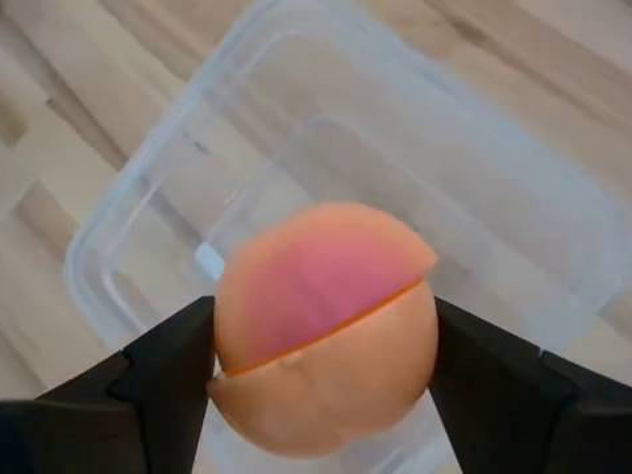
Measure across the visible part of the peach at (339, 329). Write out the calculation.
Actual size: about 4.6 cm
Endpoints: (215, 329), (436, 329)
Size in pixels = 436 - 215 = 221 px
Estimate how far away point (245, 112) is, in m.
0.257
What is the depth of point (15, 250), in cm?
29.6
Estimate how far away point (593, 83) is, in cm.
21.0
